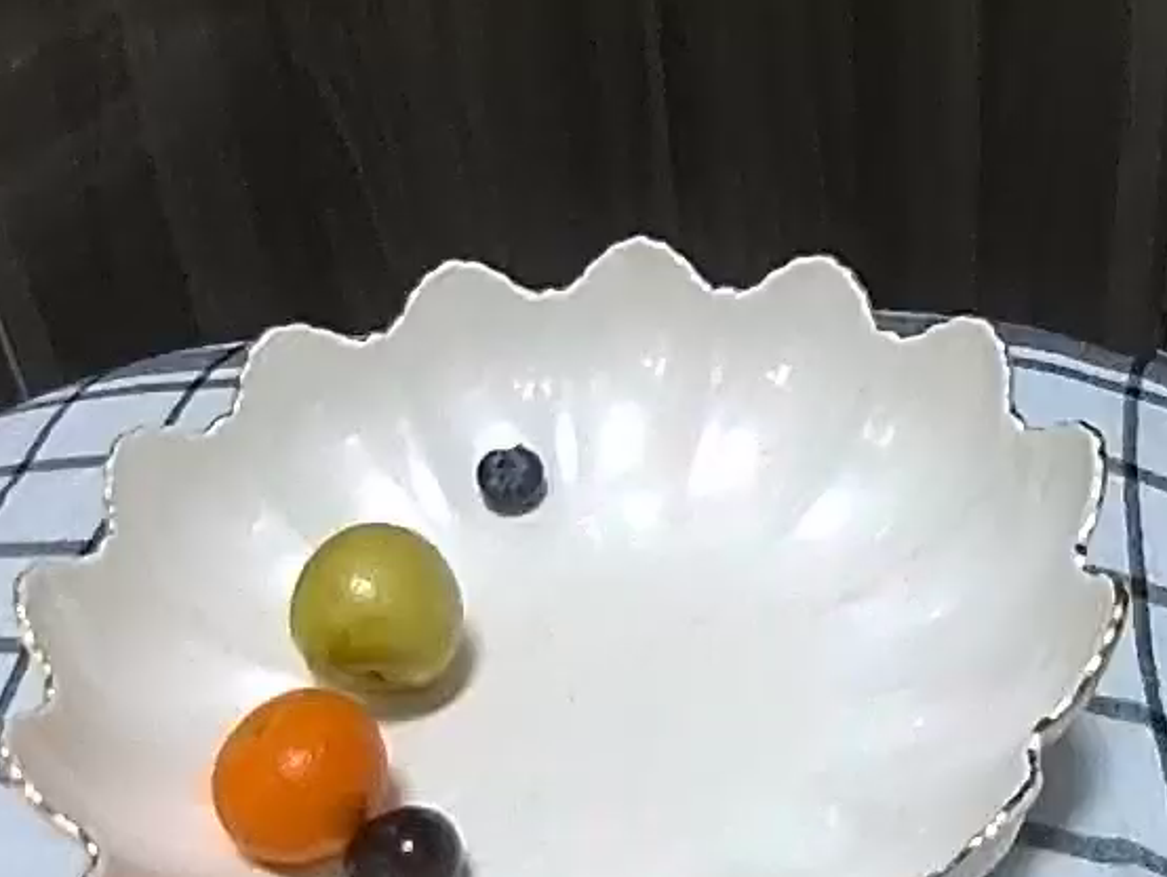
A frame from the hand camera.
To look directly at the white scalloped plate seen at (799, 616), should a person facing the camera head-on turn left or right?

left

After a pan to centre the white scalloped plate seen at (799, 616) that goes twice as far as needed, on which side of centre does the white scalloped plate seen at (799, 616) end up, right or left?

left

